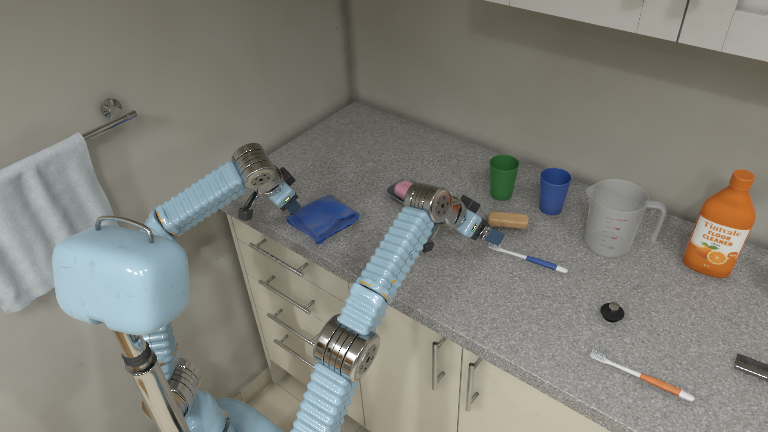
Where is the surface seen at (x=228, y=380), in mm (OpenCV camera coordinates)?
(-530, 560, 2023)

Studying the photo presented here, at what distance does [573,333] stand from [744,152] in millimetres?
548

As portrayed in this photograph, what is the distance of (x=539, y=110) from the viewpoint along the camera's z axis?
5.078 ft

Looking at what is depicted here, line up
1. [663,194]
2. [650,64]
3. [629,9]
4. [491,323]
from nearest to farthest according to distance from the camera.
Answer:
[629,9], [491,323], [650,64], [663,194]

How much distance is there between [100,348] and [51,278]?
1.162ft

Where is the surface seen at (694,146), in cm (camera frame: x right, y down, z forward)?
(70.0, -15.7, 133.9)

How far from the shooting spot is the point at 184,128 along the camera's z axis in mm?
1493

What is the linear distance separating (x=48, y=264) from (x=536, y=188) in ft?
3.822

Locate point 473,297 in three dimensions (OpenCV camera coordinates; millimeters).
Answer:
(193, 176, 1282)

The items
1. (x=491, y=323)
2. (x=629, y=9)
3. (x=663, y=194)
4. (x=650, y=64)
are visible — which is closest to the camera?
(x=629, y=9)

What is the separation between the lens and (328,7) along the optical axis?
1.734m

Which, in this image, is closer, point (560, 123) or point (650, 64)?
point (650, 64)

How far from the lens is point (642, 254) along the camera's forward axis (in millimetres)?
1361

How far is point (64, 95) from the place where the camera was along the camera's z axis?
1226 mm

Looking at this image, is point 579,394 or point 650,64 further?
point 650,64

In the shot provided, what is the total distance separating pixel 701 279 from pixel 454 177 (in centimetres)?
64.5

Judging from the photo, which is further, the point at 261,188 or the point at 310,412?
the point at 261,188

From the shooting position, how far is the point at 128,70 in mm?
1316

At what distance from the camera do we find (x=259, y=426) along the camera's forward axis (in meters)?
1.498

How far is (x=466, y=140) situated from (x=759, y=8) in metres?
0.903

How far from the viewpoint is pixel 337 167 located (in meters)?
1.684

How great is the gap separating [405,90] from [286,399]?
1.182 m

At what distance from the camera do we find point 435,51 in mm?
1661
